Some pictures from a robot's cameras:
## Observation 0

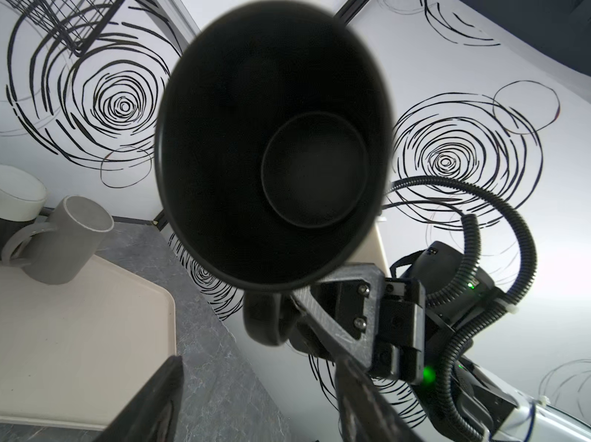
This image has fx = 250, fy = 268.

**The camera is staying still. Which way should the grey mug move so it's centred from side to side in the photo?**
right

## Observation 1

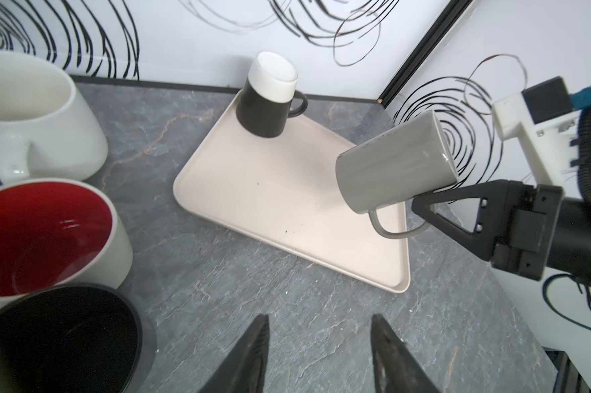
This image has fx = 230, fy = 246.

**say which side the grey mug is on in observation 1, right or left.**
right

